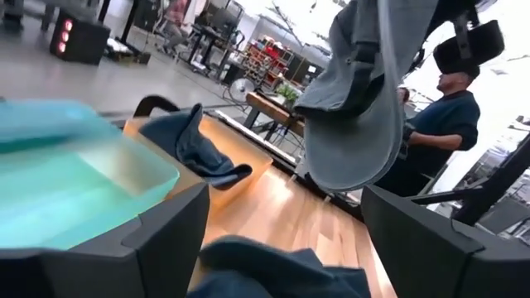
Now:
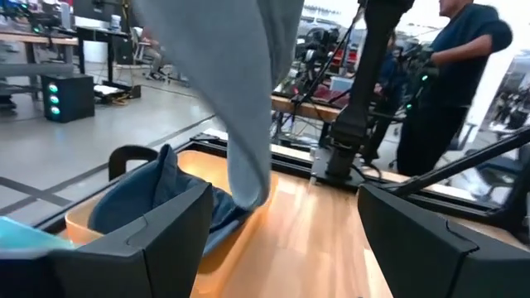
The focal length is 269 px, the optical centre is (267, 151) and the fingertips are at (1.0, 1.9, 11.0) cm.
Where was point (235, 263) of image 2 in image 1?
[228, 202]
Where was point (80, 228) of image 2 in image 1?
[133, 131]
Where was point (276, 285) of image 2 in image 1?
[252, 228]
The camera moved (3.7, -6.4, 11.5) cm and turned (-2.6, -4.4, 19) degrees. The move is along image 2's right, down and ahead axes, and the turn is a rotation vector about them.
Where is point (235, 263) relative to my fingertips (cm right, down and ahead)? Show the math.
Match in image 1: (228, 202)
Lens distortion: small
Without the rotation = (228, 202) rotated by (2.6, 4.4, -19) degrees = (265, 196)
Disparity in y = 196 − 263 = -67 px
Pixels from centre = 196 − 151 = 45 px
Depth = (focal length × move down − pixels from centre × move ahead) ÷ disparity = (269 × (-6.4) − 45 × 11.5) ÷ (-67) = (-1721.6 − 517.5) ÷ (-67) = -2239.1 ÷ (-67) = 33.4 cm
Right of the camera = (x − centre x) × depth ÷ focal length = (235 − 267) × 33.4 ÷ 269 = -4.0 cm
Down from the camera = (y − centre y) × depth ÷ focal length = (263 − 151) × 33.4 ÷ 269 = 13.9 cm
Offset = (right, down, depth) − fingertips = (-4.0, 13.9, 33.4) − (1.0, 1.9, 11.0) = (-5.0, 12.0, 22.4) cm
Is that point where the fingertips would close? no
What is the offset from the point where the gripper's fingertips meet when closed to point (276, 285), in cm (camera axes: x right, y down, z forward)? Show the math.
Match in image 1: (252, 228)
Lens distortion: small
Without the rotation = (252, 228) rotated by (2.6, 4.4, -19) degrees = (296, 213)
Disparity in y = 213 − 285 = -72 px
Pixels from centre = 213 − 151 = 62 px
Depth = (focal length × move down − pixels from centre × move ahead) ÷ disparity = (269 × (-6.4) − 62 × 11.5) ÷ (-72) = (-1721.6 − 713) ÷ (-72) = -2434.6 ÷ (-72) = 33.8 cm
Right of the camera ≈ 1.2 cm
Down from the camera ≈ 17.0 cm
Offset = (right, down, depth) − fingertips = (1.2, 17.0, 33.8) − (1.0, 1.9, 11.0) = (0.2, 15.1, 22.8) cm
Is that point where the fingertips would close? no
